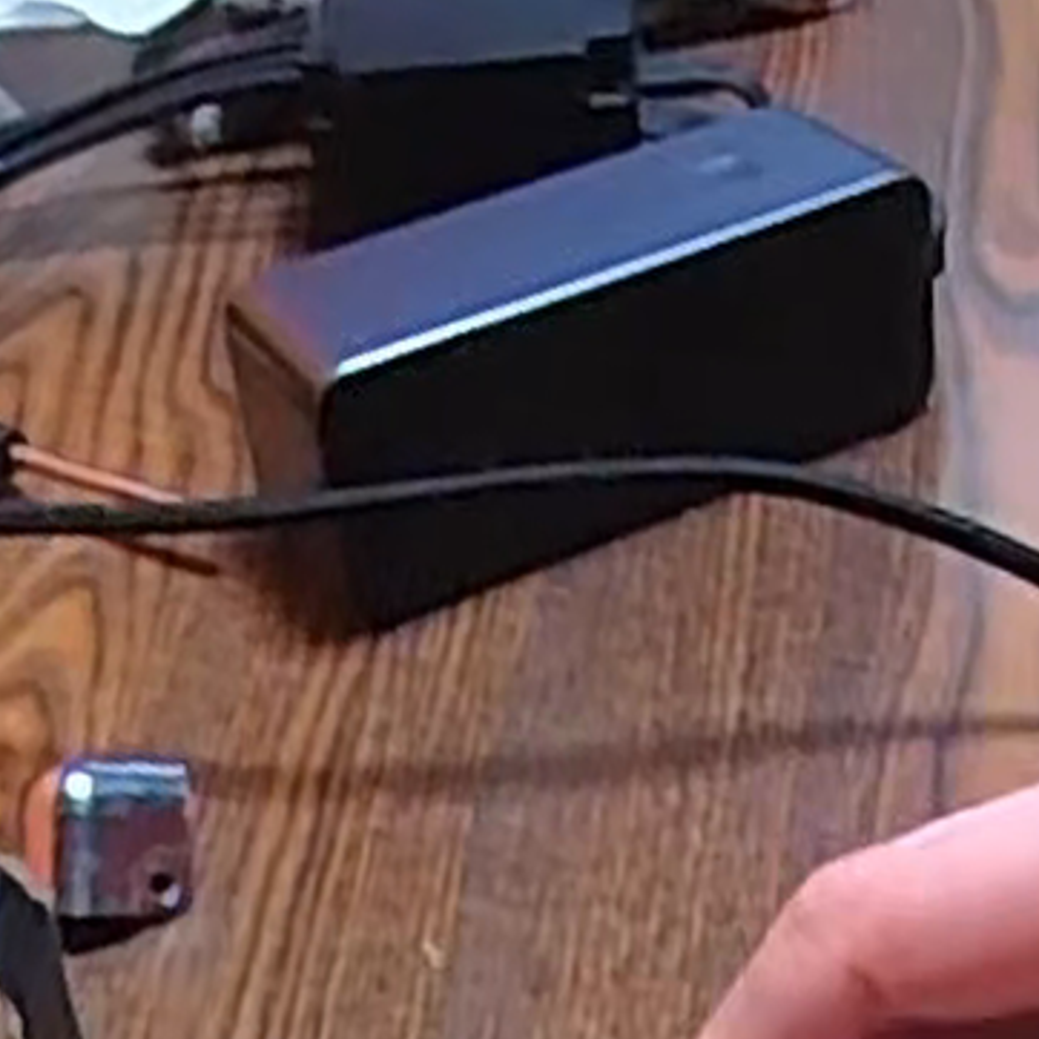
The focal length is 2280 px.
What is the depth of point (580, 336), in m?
0.416
